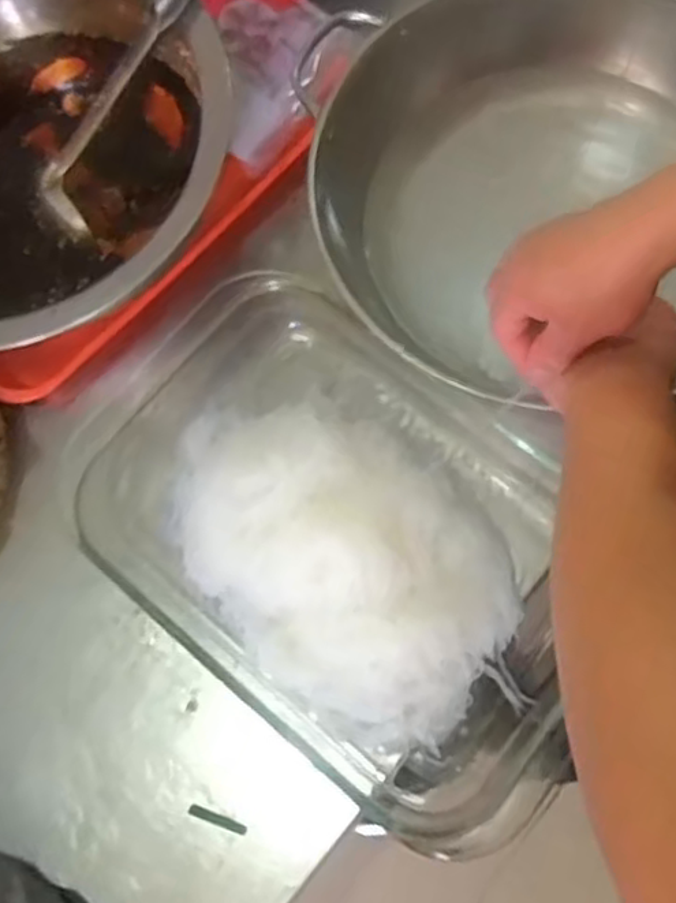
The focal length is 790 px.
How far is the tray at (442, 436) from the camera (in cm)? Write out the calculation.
Edges: (147, 389), (566, 785)
True span ~ 40.2 cm
Apparent span = sqrt((566 - 147)**2 + (785 - 389)**2) = 577 px
Distance from the camera = focal length * true span / apparent span = 790 * 40.2 / 577 = 55.0 cm
